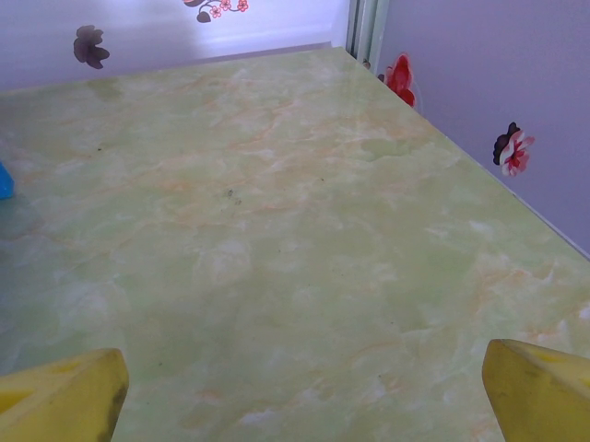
sensor-to-point (484,180) distance ... 26.2 cm
distance camera to point (522,286) ... 19.8 cm
closest to lens, point (565,343) or point (568,414) ... point (568,414)
distance from camera to point (382,302) ... 19.0 cm
